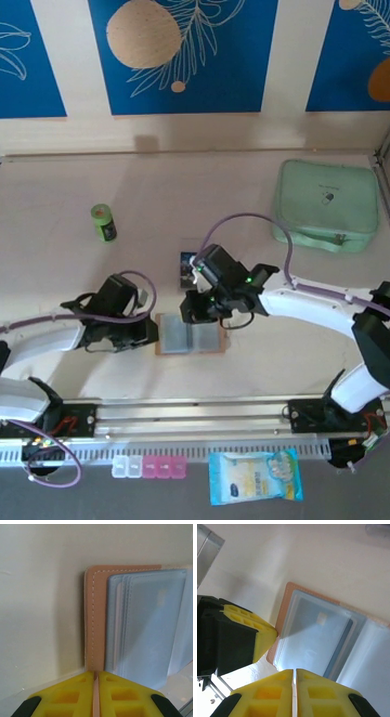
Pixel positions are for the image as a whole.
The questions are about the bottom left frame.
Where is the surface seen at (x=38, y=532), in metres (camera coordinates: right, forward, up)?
(-0.022, 0.059, 0.033)

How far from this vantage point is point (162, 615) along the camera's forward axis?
108 millimetres

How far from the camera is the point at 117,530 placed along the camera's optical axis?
7.9cm

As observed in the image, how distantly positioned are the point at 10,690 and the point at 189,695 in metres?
0.257

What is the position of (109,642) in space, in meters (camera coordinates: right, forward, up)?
(0.007, 0.087, -0.012)

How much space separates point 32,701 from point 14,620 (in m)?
0.032

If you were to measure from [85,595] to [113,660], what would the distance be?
0.042 m

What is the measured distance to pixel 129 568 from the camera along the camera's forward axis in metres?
0.088

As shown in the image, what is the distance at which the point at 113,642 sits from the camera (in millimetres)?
88

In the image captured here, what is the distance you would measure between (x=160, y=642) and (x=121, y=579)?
6.3 centimetres

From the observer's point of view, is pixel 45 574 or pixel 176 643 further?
pixel 176 643

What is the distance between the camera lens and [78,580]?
0.075 metres

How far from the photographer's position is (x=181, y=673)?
191mm

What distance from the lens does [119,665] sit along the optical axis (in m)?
0.097

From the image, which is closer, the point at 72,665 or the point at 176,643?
the point at 72,665

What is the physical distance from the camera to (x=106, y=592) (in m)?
0.078

